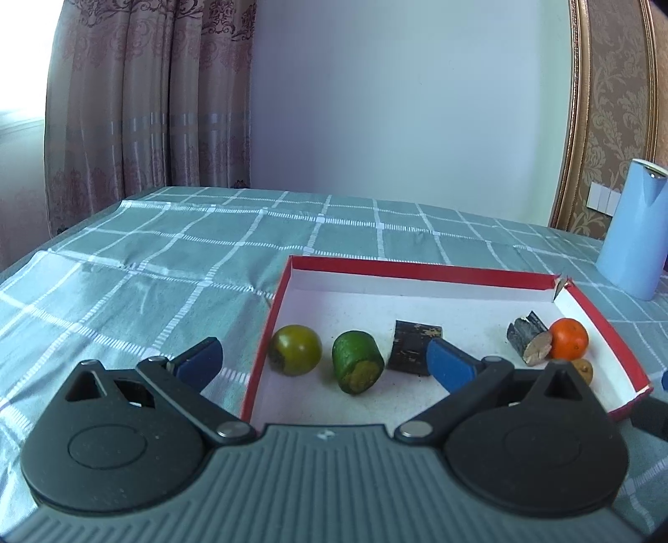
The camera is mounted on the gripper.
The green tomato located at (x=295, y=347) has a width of 33 mm.
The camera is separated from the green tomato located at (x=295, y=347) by 192 mm.
